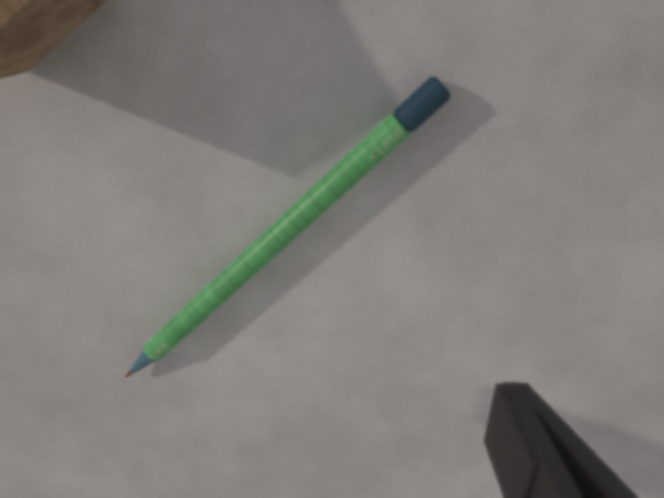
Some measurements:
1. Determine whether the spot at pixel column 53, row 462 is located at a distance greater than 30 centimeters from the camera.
No
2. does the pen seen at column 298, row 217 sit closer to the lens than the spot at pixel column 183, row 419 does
Yes
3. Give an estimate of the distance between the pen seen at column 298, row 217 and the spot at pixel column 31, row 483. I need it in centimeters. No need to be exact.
Around 17 centimeters
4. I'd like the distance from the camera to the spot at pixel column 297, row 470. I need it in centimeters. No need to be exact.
Around 20 centimeters
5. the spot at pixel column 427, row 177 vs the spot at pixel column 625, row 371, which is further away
The spot at pixel column 625, row 371
